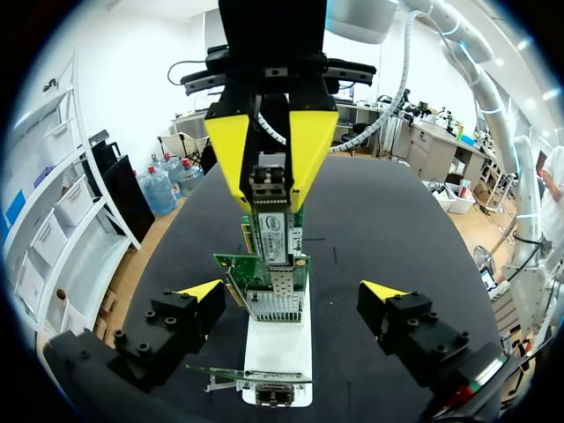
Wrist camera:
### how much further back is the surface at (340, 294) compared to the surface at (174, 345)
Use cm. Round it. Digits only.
20

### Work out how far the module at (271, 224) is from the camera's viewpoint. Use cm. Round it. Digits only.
9

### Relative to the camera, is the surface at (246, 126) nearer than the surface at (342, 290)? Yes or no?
yes

